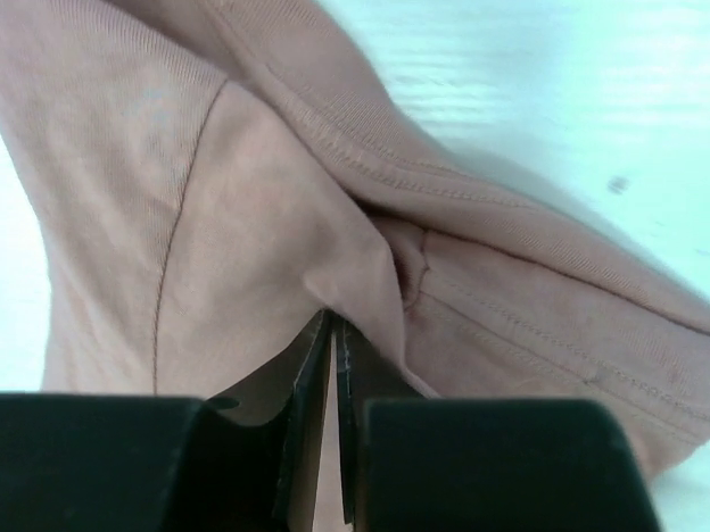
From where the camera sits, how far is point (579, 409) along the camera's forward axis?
33 millimetres

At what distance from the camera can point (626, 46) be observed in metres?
0.101

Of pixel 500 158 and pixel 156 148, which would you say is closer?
pixel 500 158

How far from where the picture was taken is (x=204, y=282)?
15.2 cm

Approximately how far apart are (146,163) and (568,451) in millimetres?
147

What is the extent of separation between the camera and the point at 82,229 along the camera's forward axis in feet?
0.532

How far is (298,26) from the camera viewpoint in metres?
0.119

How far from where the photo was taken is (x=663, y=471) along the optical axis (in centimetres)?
12.9

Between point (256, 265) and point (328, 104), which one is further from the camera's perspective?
point (256, 265)

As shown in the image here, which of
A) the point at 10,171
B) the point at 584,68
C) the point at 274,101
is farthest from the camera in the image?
the point at 10,171

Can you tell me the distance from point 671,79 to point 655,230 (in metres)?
0.036

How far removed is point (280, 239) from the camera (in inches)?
5.35

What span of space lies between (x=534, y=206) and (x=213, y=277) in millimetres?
102

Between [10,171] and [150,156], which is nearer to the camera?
[150,156]

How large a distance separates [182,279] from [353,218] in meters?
0.069

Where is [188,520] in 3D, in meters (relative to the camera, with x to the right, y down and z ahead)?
(-0.012, 0.018, 0.031)

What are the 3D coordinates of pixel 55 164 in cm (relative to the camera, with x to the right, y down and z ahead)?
(-10.5, -3.6, 15.5)

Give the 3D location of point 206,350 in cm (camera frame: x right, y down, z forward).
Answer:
(-5.5, 3.1, 16.3)

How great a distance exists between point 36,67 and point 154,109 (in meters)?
0.044

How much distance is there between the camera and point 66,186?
157 millimetres

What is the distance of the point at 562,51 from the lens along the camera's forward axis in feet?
0.346

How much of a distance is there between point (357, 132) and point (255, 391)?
0.075 meters

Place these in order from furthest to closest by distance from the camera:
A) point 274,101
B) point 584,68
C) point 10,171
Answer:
point 10,171, point 274,101, point 584,68
